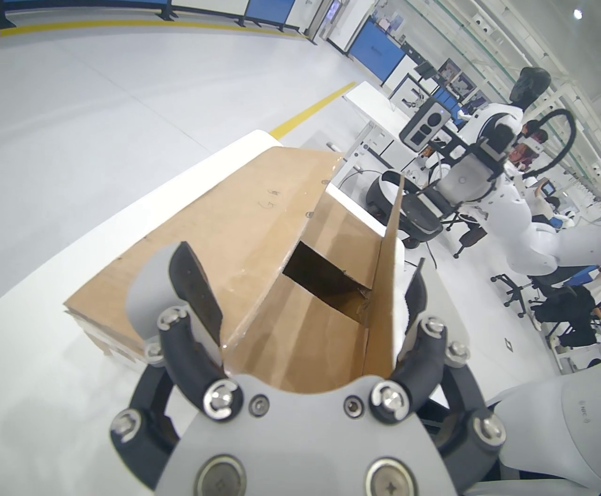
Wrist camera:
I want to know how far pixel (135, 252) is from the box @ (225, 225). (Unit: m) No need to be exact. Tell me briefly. Straight-line distance, pixel (135, 252) to the box @ (225, 225): 0.07 m.
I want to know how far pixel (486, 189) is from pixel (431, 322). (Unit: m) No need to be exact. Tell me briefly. Straight-line distance, pixel (486, 189) to pixel (431, 322): 0.30 m.
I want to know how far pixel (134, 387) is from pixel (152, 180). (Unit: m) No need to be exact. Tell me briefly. Straight-line distance, pixel (134, 387) to pixel (152, 180): 1.16 m.
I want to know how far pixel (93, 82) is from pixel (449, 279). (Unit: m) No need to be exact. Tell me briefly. Straight-line distance, pixel (93, 82) to pixel (449, 279): 3.23 m.
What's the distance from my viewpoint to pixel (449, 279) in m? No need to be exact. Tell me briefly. The camera is separated from pixel (449, 279) by 2.28 m.
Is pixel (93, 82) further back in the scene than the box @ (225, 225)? Yes
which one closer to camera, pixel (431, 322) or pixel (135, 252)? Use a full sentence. When pixel (431, 322) and pixel (135, 252) are compared by distance to the camera, the closer is pixel (431, 322).
